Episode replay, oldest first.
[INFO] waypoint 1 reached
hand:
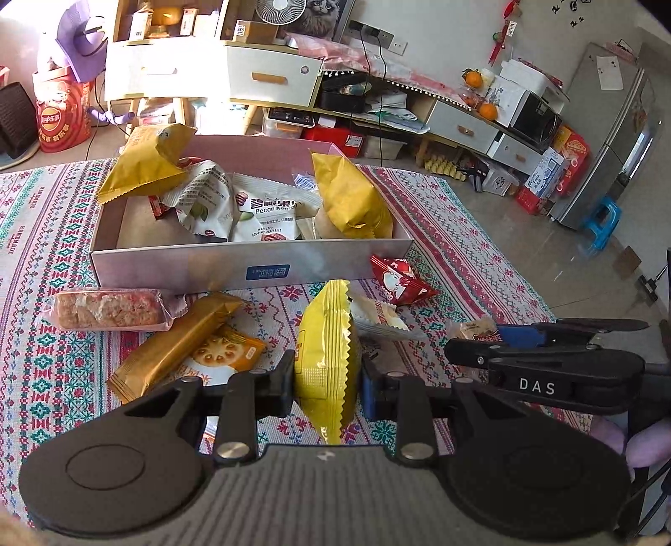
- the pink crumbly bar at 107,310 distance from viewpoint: 15.3 cm.
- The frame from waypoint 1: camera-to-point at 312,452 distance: 6.0 cm.
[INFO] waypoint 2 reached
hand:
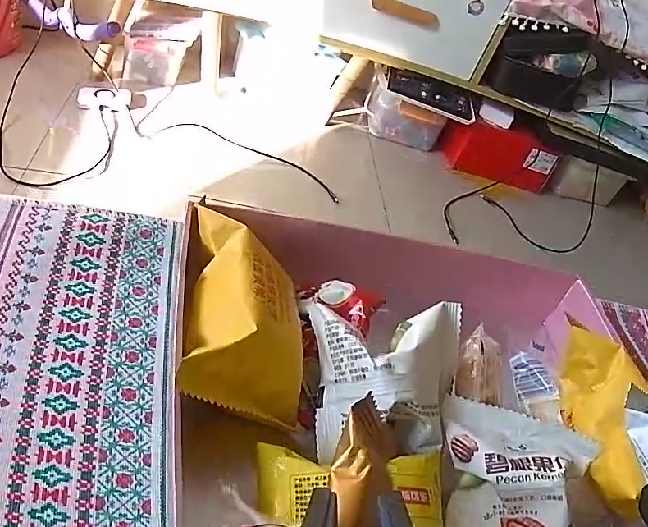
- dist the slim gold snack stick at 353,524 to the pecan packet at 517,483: 12.9 cm.
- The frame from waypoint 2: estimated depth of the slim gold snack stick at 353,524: 13.1 cm.
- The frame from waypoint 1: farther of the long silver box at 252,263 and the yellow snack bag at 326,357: The long silver box.
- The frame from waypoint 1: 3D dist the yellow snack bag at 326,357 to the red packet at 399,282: 14.1 cm.
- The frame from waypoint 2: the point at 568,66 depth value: 108.0 cm.
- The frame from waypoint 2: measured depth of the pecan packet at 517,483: 23.3 cm.
